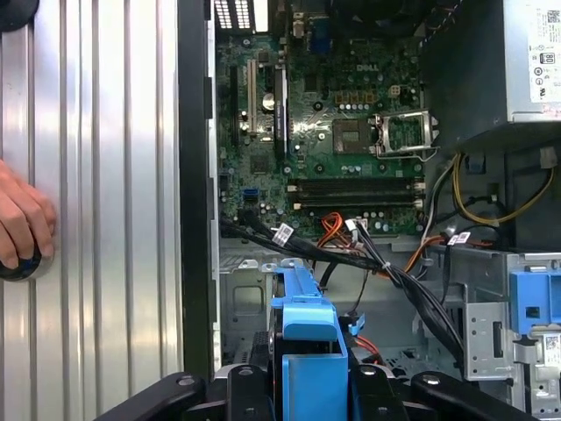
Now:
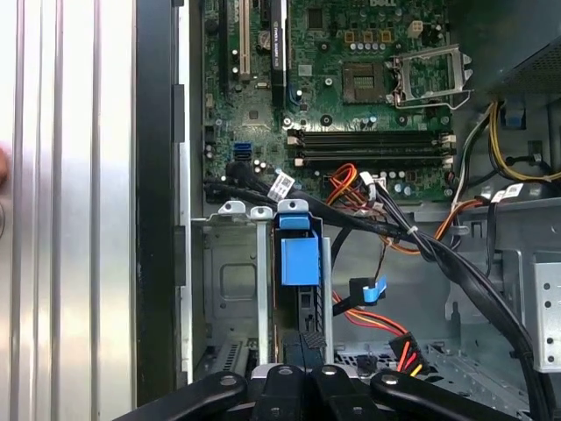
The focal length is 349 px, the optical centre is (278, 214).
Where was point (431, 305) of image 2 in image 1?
[405, 319]
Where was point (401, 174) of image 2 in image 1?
[380, 214]
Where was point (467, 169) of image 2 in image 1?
[435, 208]
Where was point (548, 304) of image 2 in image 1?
[474, 333]
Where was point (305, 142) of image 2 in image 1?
[302, 188]
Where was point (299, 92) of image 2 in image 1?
[297, 146]
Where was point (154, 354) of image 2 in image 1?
[196, 370]
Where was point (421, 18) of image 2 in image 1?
[399, 81]
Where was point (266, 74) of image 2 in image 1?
[270, 130]
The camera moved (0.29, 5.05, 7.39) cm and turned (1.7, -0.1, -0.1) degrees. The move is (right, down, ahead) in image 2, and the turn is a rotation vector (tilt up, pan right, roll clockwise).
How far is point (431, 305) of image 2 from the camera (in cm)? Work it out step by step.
In image 1: (405, 319)
Lens distortion: small
Without the rotation = (405, 319) rotated by (-1.7, 0.1, 0.1) degrees = (407, 331)
Shift in y = 331 - 305 = 26 px
Pixels from centre = 331 - 214 = 117 px
Depth = (focal length × move down - pixels from centre × move ahead) / shift = (349 × 5.05 - 117 × 7.39) / 26 = (1762.45 - 864.63) / 26 = 897.82 / 26 = 34.5 cm
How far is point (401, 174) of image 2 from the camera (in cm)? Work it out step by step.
In image 1: (380, 214)
Lens distortion: small
Without the rotation = (380, 214) rotated by (-1.7, 0.1, 0.1) degrees = (381, 225)
Shift in y = 225 - 174 = 51 px
Pixels from centre = 225 - 214 = 11 px
Depth = (focal length × move down - pixels from centre × move ahead) / shift = (349 × 5.05 - 11 × 7.39) / 51 = (1762.45 - 81.29) / 51 = 1681.16 / 51 = 33.0 cm
